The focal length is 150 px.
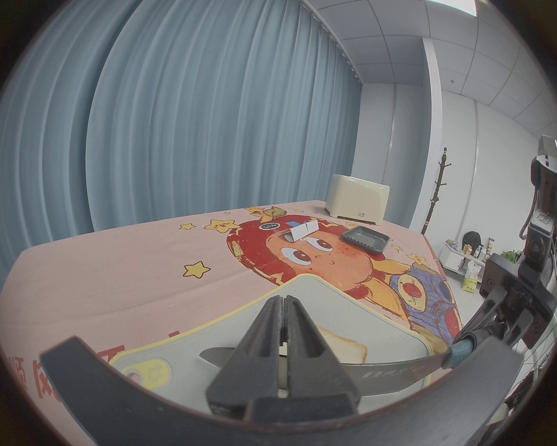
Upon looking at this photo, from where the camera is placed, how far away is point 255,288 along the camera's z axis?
0.580 feet

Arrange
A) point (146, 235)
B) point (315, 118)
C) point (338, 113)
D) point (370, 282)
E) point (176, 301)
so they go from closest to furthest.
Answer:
point (176, 301) → point (370, 282) → point (146, 235) → point (315, 118) → point (338, 113)

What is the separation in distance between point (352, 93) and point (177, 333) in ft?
9.89

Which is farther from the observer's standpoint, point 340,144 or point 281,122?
point 340,144

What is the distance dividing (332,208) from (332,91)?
1844mm

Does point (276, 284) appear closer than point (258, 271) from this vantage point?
Yes

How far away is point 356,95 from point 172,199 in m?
3.02

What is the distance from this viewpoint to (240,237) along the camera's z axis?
0.983 feet

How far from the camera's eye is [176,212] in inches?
30.12

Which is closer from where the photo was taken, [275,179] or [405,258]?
[405,258]

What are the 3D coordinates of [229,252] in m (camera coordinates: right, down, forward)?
(-0.082, 0.051, 0.245)

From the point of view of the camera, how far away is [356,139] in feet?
7.55

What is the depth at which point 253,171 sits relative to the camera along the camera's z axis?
3.566ft

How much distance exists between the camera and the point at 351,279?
215 millimetres

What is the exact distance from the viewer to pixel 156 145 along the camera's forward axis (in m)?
0.58

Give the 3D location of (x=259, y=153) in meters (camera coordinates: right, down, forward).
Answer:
(-0.135, -0.510, 1.056)

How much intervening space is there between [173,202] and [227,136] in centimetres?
51.3

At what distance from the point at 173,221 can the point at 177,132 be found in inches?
24.17

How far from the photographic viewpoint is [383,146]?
2064mm

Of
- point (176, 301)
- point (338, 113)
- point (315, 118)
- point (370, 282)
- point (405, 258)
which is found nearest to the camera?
point (176, 301)

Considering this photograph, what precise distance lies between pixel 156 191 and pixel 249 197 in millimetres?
641

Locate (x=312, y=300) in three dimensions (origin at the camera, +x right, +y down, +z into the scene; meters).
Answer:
(0.040, 0.093, 0.165)

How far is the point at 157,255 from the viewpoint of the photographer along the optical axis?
0.20 m
